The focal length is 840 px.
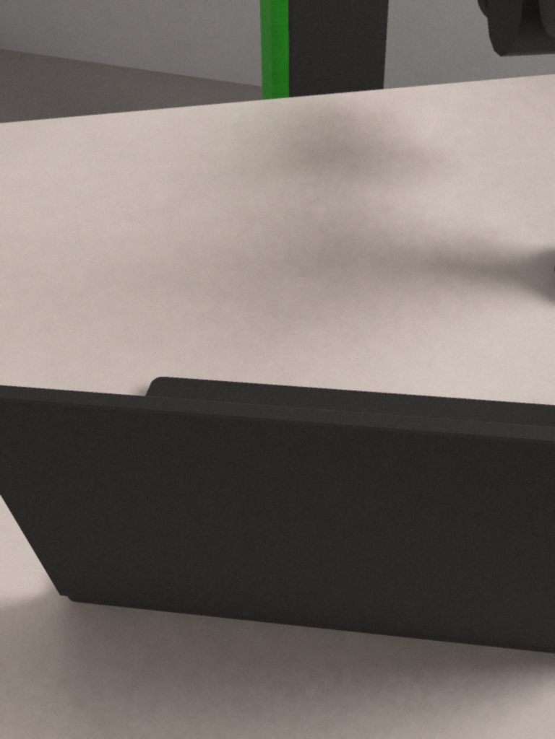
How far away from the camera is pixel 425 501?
0.354m

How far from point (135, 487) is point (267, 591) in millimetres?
111

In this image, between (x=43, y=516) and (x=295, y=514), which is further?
(x=43, y=516)

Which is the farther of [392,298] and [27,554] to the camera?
[392,298]

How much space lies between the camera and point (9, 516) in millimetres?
550

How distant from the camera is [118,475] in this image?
371 mm

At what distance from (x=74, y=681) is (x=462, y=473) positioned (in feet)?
0.820

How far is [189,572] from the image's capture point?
440 mm

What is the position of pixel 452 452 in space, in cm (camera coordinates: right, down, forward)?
(6.7, 3.2, 32.3)

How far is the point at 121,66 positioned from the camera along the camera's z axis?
3.911m

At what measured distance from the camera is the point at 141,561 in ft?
1.433

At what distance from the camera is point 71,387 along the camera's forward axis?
662 millimetres

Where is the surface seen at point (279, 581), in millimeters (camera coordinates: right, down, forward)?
(1, 109, 433)

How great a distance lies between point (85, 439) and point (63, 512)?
0.071 metres

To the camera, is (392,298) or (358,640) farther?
(392,298)

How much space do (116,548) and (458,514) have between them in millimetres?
176

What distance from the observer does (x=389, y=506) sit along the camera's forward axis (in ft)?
1.184
